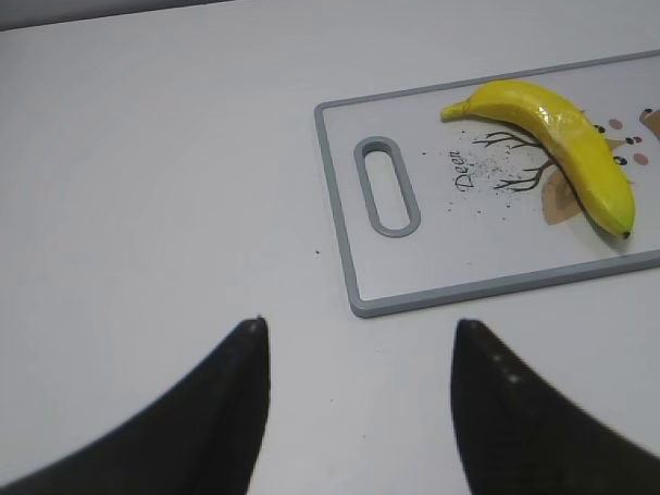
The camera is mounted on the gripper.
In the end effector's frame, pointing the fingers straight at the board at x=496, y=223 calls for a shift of 0.108 meters to the right and 0.076 meters down.
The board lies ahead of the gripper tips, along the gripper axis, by 0.284 meters.
